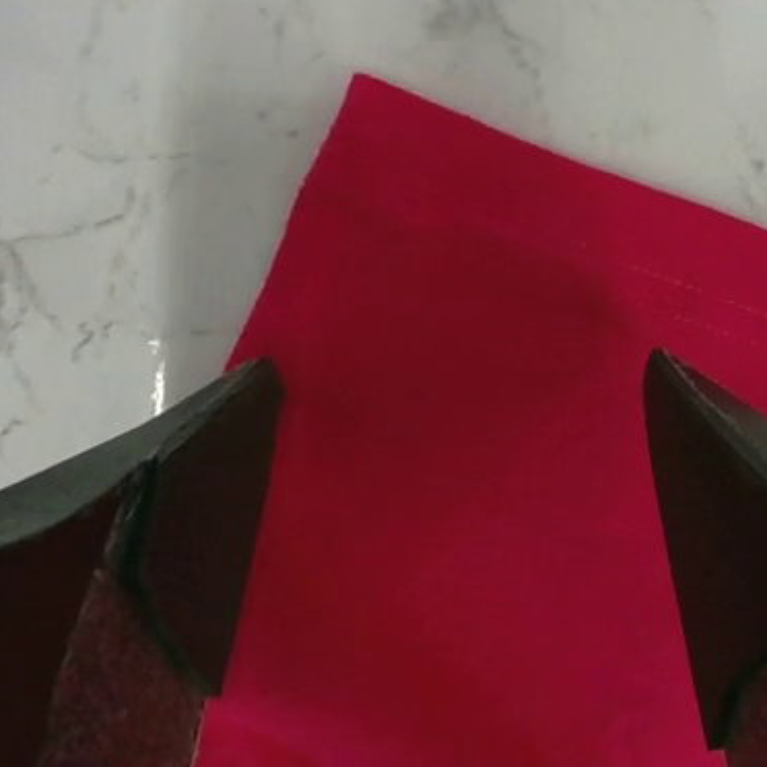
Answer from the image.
### Depth reading at the red cloth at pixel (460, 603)? Answer in millimetres.
164 millimeters

